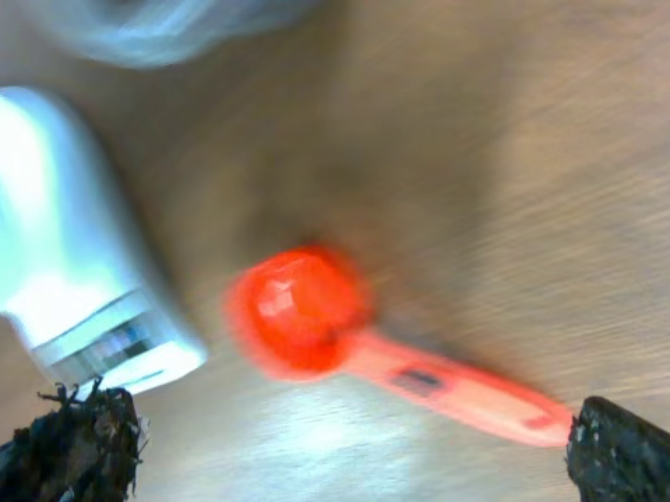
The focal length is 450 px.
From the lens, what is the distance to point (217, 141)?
0.24 meters

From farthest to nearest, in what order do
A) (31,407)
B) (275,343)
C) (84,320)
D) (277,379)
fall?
(31,407) > (84,320) > (277,379) > (275,343)

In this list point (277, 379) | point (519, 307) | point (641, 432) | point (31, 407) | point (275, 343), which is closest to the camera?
point (641, 432)

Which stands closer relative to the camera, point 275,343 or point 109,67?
point 275,343

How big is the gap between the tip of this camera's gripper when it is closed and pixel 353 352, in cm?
12.8

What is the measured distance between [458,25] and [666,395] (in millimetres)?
151

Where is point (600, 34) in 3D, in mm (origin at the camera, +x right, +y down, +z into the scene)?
(83, -68, 135)

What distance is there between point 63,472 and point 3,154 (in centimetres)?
27.1

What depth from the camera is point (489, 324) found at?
183mm

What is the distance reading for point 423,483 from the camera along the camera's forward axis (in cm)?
22.6

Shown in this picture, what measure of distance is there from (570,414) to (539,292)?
5.2 centimetres

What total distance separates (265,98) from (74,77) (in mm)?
154

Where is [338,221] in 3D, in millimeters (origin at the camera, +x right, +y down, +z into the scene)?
(2, -14, 209)

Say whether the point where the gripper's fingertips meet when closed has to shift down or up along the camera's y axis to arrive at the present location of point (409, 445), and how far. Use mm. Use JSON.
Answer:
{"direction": "down", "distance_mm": 63}

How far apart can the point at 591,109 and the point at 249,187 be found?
0.515ft

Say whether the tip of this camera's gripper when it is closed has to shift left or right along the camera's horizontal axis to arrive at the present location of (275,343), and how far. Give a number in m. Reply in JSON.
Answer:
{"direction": "left", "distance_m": 0.033}

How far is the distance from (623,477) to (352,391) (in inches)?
6.58

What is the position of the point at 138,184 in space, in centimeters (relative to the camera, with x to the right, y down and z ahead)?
(-11.9, -4.1, 28.3)

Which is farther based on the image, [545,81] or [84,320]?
[84,320]

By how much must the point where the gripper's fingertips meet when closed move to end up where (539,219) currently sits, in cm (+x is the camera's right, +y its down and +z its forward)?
(6.9, -4.6, 6.6)

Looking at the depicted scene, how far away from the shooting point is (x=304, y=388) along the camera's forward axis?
25.4 centimetres

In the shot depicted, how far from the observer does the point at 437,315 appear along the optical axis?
0.639 ft

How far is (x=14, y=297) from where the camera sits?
0.29 m

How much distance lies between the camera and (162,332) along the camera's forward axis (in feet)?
0.93

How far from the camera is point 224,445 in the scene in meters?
0.32

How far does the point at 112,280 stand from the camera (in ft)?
0.94
